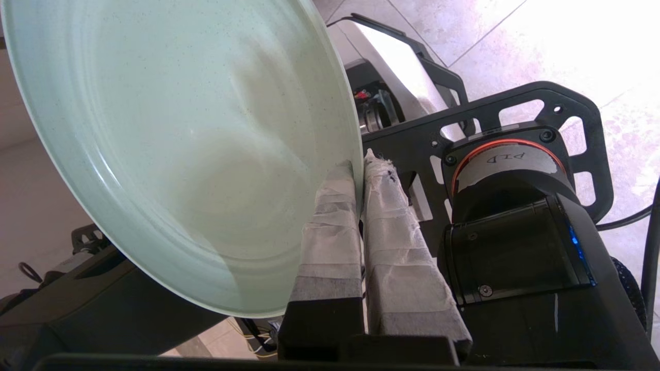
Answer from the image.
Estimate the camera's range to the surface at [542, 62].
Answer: about 815 mm
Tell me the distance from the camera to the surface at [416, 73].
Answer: about 699 mm
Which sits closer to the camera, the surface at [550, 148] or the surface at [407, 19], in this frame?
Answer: the surface at [550, 148]
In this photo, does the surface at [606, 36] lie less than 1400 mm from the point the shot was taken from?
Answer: yes
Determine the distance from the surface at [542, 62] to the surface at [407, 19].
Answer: about 353 mm
